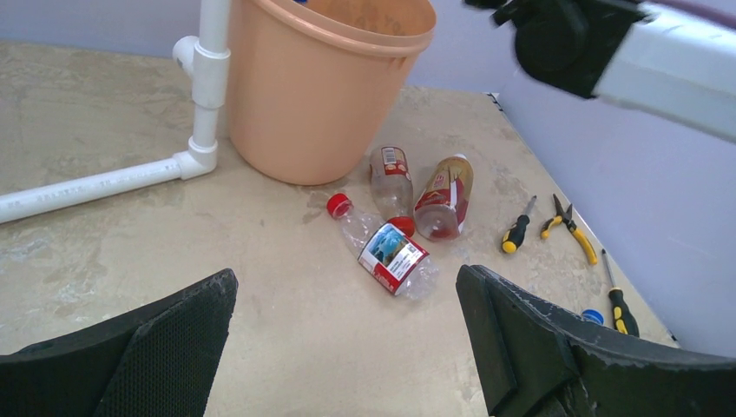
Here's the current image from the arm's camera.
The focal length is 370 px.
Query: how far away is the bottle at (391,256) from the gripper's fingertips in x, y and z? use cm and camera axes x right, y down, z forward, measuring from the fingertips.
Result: 3.0, 3.0, 30.2
